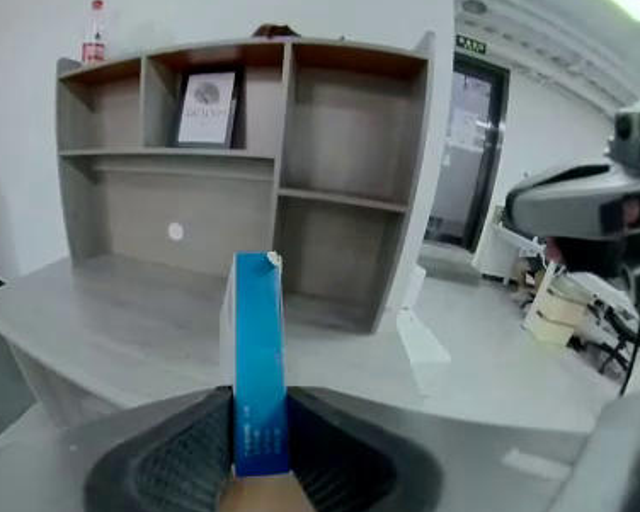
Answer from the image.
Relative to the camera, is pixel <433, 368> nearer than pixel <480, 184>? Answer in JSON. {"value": true}
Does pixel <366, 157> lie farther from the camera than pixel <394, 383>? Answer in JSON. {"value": true}
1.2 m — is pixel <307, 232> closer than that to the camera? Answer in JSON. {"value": true}
